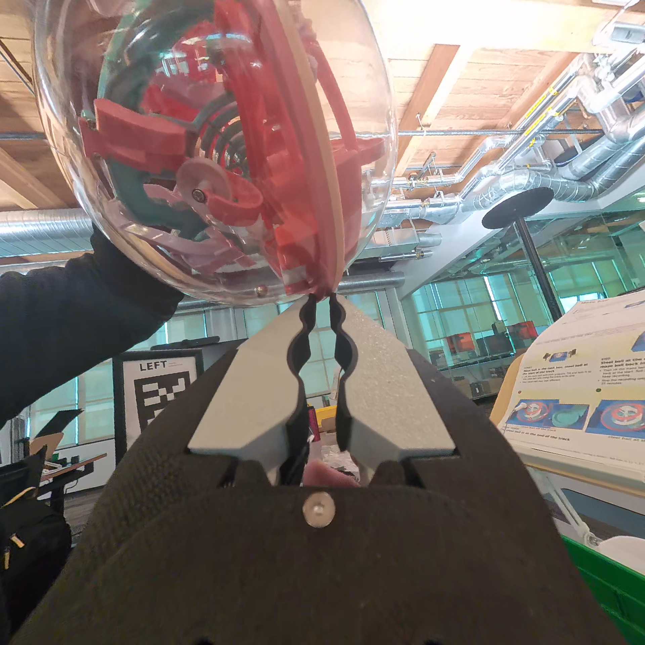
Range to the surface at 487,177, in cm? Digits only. 291.6
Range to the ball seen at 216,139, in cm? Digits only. 9.0
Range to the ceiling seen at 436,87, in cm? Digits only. 223.4
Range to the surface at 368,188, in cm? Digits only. 11.3
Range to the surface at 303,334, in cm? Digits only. 10.3
